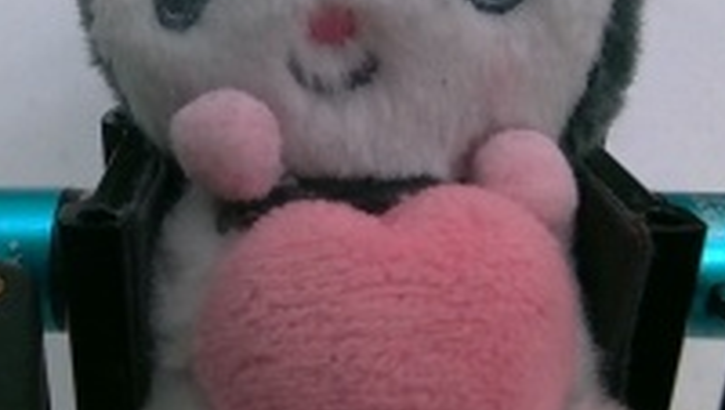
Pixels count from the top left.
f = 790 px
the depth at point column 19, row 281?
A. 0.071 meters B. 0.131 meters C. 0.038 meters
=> A. 0.071 meters
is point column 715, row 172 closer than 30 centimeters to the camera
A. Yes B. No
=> A. Yes
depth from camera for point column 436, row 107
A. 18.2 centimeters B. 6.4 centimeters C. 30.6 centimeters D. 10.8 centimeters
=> B. 6.4 centimeters
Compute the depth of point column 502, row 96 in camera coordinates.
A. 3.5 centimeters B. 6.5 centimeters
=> B. 6.5 centimeters
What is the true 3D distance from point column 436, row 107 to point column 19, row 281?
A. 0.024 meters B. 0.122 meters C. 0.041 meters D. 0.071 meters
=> C. 0.041 meters
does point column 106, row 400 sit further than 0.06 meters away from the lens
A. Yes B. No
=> A. Yes
